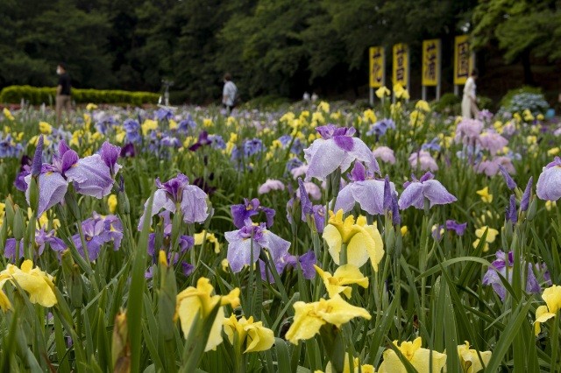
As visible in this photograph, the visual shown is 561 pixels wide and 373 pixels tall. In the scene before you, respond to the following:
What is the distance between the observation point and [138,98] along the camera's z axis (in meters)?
27.6

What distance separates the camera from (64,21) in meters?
32.0

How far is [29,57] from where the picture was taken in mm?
30047

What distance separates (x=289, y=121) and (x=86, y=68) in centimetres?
3210

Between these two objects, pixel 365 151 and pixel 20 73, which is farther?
pixel 20 73

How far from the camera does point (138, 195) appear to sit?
250cm

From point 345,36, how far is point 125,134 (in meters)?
20.1

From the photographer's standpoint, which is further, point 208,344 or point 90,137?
point 90,137

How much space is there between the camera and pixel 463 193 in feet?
8.43

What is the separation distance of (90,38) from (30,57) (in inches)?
155

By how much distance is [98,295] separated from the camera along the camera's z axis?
35.0 inches

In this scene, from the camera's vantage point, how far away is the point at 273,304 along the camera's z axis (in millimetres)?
1247

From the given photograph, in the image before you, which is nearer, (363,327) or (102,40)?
(363,327)

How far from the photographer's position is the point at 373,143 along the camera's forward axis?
351 cm

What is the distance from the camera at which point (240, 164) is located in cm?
308

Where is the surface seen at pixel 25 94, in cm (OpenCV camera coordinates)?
(-843, -306, 2097)

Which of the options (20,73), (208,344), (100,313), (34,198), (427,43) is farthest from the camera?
(20,73)

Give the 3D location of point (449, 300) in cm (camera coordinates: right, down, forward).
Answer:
(20, 14, 77)

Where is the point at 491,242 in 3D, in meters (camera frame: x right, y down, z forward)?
(0.62, 0.16, 1.87)

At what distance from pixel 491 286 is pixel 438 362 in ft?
2.30

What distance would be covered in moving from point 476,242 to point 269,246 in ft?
2.63

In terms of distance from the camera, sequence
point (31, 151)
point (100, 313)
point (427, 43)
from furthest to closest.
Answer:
point (427, 43), point (31, 151), point (100, 313)

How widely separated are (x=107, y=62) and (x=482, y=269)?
34.9 m
